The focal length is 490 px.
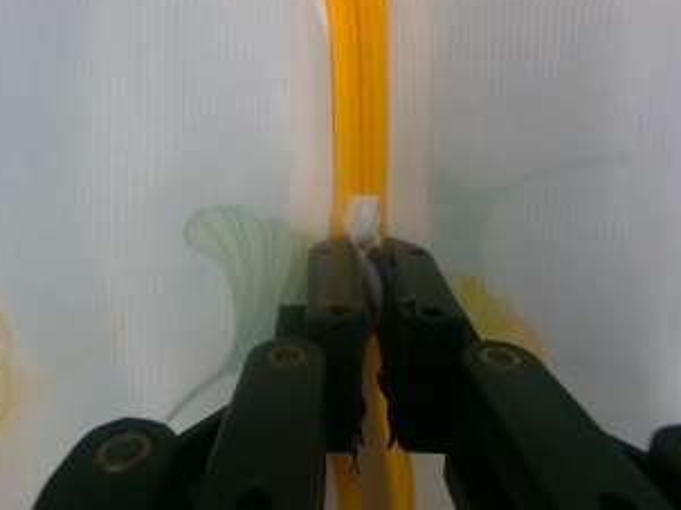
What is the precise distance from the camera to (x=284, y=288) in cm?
11.8

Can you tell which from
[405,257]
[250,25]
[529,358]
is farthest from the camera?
[250,25]

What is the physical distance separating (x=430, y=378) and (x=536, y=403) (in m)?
0.018

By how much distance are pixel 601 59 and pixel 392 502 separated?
0.116m

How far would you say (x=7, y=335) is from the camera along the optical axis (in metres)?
0.128

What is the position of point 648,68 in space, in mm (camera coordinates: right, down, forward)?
(76, -46, 125)

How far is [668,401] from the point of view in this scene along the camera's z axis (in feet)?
0.450

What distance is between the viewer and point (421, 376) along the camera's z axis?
0.249 ft

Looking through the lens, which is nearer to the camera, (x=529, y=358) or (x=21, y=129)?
(x=529, y=358)

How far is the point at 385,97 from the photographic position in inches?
4.08

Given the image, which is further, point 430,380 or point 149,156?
point 149,156

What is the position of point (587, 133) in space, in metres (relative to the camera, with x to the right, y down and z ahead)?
(0.062, -0.030, 0.126)

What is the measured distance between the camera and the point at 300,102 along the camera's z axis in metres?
0.109

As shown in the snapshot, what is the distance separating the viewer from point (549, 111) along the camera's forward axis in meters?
0.125

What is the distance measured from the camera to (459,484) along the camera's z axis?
72 millimetres

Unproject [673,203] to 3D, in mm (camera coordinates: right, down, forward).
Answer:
(85, -13, 129)

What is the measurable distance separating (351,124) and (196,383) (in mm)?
83

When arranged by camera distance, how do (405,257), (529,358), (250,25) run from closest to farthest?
1. (529,358)
2. (405,257)
3. (250,25)

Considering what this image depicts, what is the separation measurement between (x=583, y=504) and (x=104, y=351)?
12.1 centimetres

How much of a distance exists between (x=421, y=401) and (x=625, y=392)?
0.296 ft

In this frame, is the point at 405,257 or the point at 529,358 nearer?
the point at 529,358

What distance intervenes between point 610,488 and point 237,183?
0.297 feet

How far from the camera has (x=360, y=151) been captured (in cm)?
10.3
